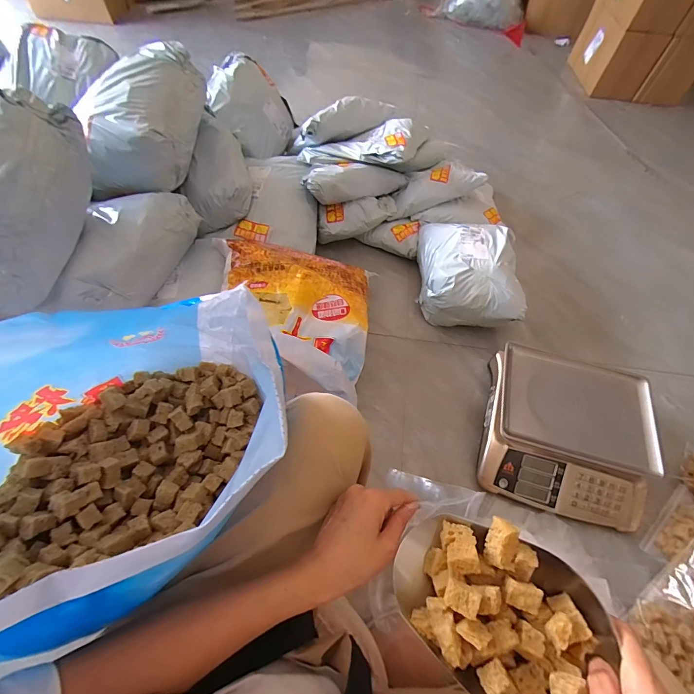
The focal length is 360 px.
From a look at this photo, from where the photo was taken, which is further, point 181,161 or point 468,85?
point 468,85

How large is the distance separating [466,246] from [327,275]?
14.59 inches

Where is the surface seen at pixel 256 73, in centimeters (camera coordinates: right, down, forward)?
(-28.0, -84.3, 112.3)

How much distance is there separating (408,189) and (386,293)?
314 mm

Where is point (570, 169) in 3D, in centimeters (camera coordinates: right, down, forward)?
(89.2, -70.7, 145.2)

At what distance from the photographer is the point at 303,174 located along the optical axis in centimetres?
101.9

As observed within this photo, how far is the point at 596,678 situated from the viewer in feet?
0.848

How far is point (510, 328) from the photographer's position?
101.1cm

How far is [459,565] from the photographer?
29.6 cm

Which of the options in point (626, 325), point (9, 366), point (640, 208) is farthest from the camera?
point (640, 208)

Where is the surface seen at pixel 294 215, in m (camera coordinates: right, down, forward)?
(-0.148, -0.369, 1.021)

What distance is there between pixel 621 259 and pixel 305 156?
40.90 inches

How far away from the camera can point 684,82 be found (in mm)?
1563

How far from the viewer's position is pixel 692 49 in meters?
1.482

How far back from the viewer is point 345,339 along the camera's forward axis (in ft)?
2.483

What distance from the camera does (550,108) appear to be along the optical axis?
6.393 ft

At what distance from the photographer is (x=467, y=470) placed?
0.812 meters

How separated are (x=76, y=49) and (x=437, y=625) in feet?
4.955

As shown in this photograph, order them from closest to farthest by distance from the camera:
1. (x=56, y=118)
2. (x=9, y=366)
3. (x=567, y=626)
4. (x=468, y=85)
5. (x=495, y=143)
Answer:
(x=567, y=626) → (x=9, y=366) → (x=56, y=118) → (x=495, y=143) → (x=468, y=85)

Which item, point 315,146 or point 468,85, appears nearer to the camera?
point 315,146

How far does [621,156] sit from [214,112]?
1535mm

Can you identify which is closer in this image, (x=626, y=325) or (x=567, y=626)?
(x=567, y=626)

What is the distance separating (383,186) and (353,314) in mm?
486
